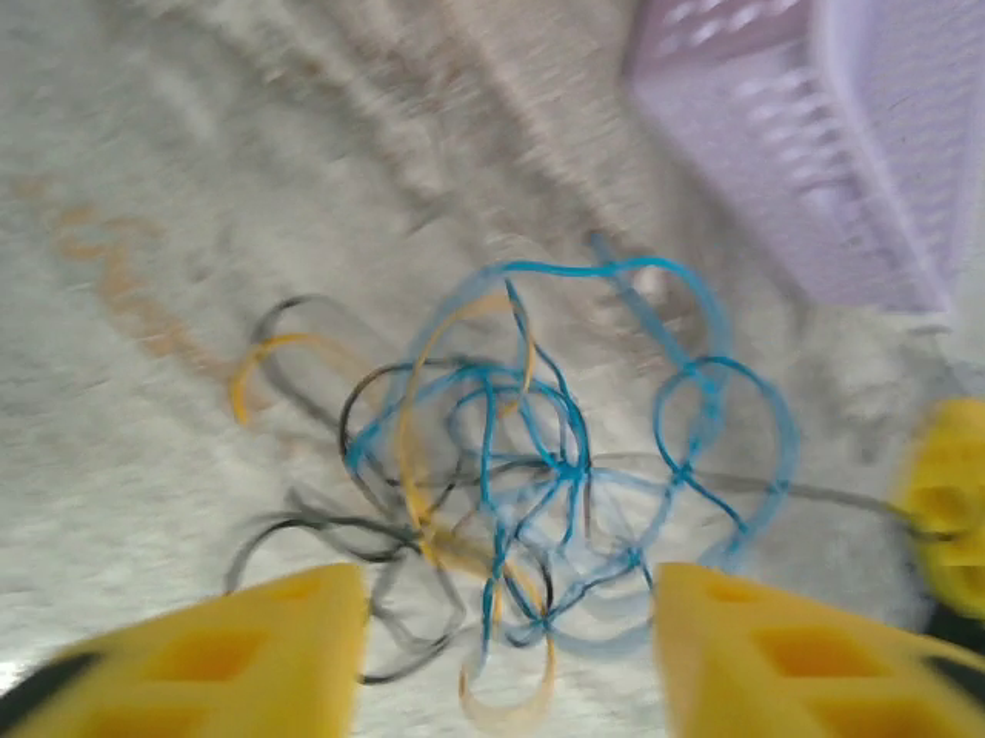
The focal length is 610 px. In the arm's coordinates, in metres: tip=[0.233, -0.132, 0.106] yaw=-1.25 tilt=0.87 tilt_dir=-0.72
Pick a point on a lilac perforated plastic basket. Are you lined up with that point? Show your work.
Lilac perforated plastic basket: pixel (825, 114)
Going straight down, the gripper lands at: (257, 490)
Error right in the image ≈ 0.169 m
Error up in the image ≈ 0.119 m
Image right, in the arm's axes = (cos(yaw), sin(yaw)) = (cos(-1.25), sin(-1.25)) = (0.315, -0.949)
Image up, in the arm's axes = (-sin(yaw), cos(yaw)) = (0.949, 0.315)
Move = error right * image right + error up * image up = 0.169 * (0.315, -0.949) + 0.119 * (0.949, 0.315) = (0.166, -0.123) m
Target = tip + move = (0.233, -0.132) + (0.166, -0.123) = (0.399, -0.255) m
Distance to move = sqrt(0.166^2 + (-0.123)^2) = 0.207 m
Lined up (within 0.02 m)? 0.207 >= 0.02, so no
